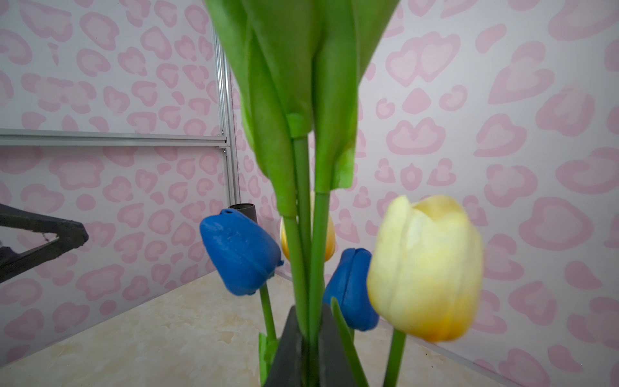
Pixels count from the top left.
> how much farther is the surface at (194, 112) compared to the surface at (429, 249)
Answer in a sentence.
From the viewpoint, the surface at (194, 112) is farther than the surface at (429, 249) by approximately 62.5 centimeters.
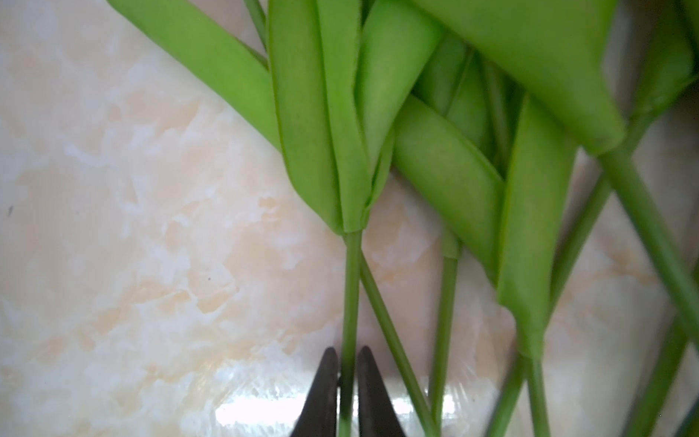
> how much farther is the surface at (107, 119) compared to the surface at (328, 29)
Answer in a sentence.
From the viewpoint, the surface at (107, 119) is farther than the surface at (328, 29) by approximately 3.2 centimeters.
